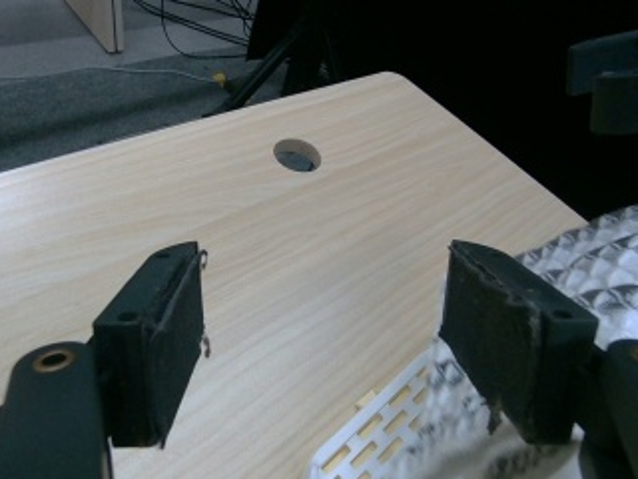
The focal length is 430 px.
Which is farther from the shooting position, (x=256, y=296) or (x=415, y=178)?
(x=415, y=178)

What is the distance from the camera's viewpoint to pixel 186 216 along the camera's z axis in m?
0.345

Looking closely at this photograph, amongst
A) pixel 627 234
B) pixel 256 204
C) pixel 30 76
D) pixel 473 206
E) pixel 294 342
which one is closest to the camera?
pixel 627 234

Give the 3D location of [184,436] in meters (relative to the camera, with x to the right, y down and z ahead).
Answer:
(-0.078, 0.114, 0.246)

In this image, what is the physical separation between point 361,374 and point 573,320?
251 millimetres

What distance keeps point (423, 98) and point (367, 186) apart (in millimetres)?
214

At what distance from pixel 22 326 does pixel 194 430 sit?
0.407 ft

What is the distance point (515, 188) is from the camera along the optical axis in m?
0.505

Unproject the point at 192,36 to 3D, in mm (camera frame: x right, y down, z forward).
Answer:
(-497, -794, 1662)

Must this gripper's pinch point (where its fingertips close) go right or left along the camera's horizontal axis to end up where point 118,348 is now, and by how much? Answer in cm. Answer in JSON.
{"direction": "left", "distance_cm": 3.4}

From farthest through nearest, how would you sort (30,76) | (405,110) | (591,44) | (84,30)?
1. (84,30)
2. (30,76)
3. (405,110)
4. (591,44)

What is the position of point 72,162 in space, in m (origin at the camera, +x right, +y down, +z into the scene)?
(-0.204, -0.064, 0.345)

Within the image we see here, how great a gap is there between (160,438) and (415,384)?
0.256 meters

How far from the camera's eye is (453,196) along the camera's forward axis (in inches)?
18.29

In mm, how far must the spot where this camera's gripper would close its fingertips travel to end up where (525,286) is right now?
48

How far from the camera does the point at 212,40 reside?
1682 millimetres

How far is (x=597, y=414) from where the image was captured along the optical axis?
0.067 metres

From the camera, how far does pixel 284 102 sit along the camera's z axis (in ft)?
1.589

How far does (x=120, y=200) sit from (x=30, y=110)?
3.731 ft

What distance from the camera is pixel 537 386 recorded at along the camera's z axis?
72 millimetres

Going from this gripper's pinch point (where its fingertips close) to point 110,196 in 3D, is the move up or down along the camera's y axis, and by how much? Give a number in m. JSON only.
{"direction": "up", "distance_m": 0.042}

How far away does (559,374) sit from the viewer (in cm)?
7.1

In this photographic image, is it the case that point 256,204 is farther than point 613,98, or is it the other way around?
point 256,204

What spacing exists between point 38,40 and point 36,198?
4.750 ft

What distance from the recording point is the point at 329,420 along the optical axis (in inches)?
10.96

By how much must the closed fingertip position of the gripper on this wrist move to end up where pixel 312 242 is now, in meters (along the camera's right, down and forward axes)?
(-0.009, -0.005, 0.254)

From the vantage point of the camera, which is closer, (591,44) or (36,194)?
(591,44)
